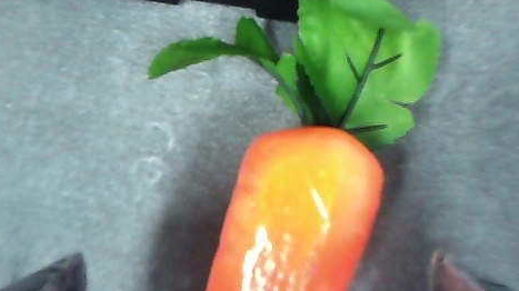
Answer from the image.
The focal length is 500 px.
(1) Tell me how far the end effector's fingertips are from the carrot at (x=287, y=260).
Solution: Distance is 0.014 metres.
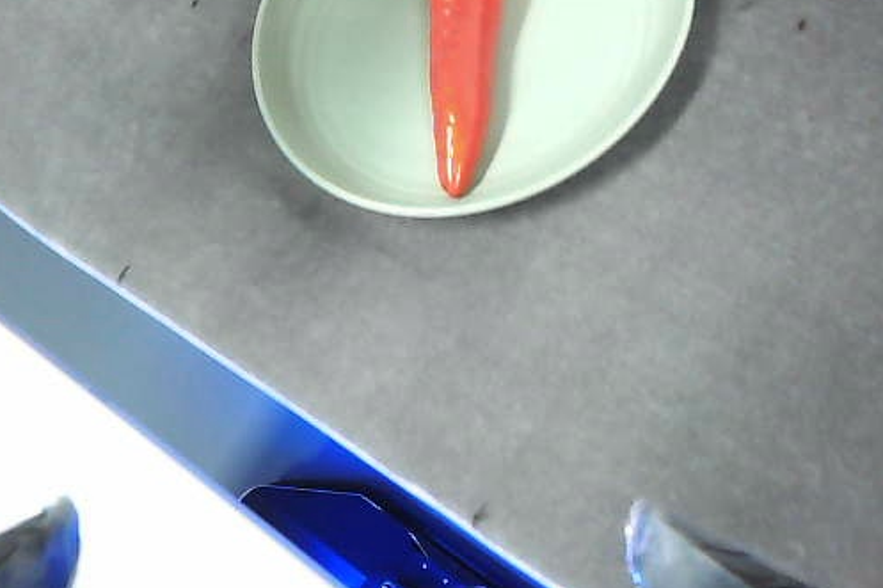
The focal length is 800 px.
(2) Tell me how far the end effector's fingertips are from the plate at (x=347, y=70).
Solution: Distance is 0.316 metres.
